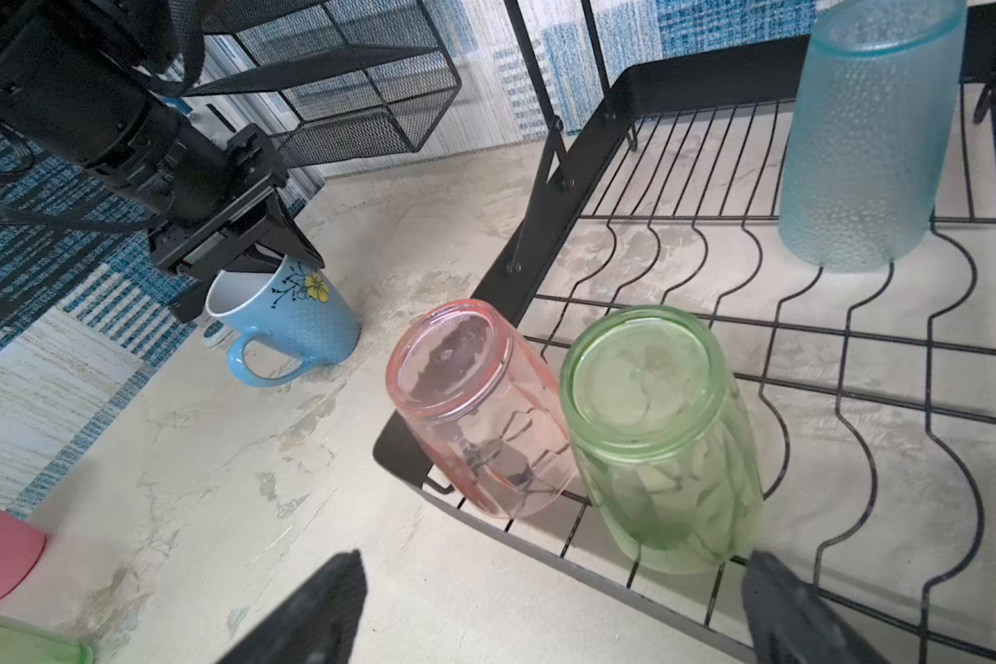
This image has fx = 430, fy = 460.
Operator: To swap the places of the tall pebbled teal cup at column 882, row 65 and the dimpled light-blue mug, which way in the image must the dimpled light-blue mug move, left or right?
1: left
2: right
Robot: 2
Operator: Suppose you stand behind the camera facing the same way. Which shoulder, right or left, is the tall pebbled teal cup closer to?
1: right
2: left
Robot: 1
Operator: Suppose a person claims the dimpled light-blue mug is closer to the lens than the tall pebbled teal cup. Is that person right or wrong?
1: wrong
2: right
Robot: 1
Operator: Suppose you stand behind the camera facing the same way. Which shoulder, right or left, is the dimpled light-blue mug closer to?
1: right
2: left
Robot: 2
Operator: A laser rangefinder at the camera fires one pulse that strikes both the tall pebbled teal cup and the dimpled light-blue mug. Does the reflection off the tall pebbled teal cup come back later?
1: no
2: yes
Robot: 1
